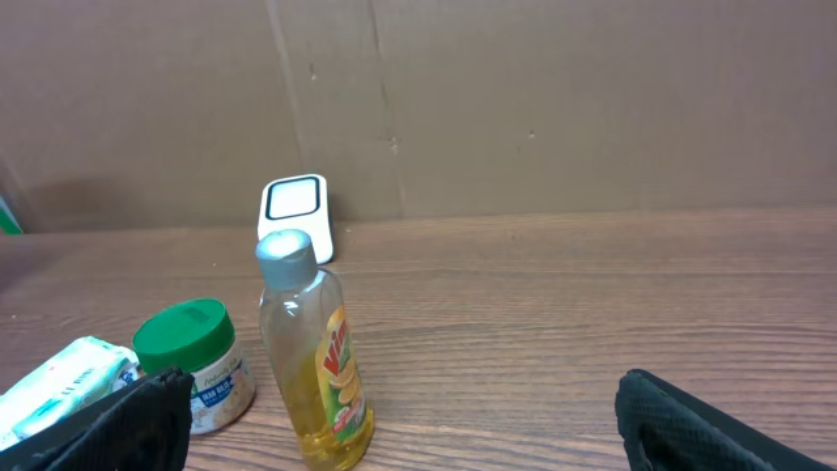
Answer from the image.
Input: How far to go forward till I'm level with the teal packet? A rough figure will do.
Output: ~171 mm
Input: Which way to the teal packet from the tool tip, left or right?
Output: left
